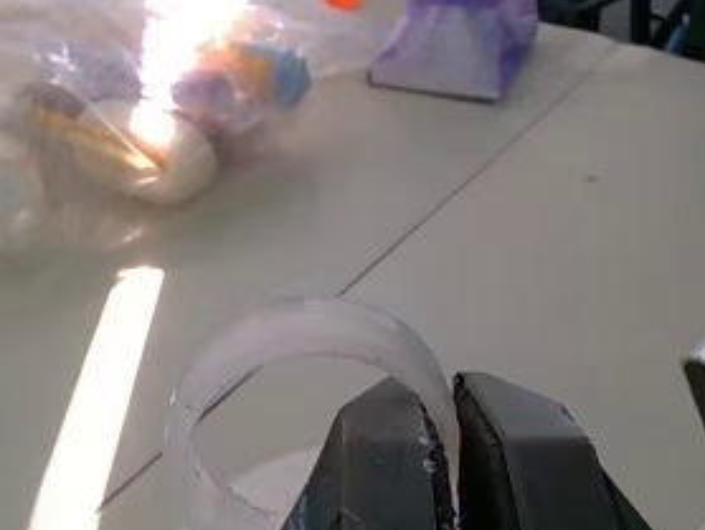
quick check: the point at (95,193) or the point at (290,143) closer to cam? the point at (95,193)
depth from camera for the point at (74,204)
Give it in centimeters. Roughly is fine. about 53 centimeters
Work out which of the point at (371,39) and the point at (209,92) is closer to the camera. the point at (209,92)
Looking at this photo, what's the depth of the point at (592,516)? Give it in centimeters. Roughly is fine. about 7 centimeters
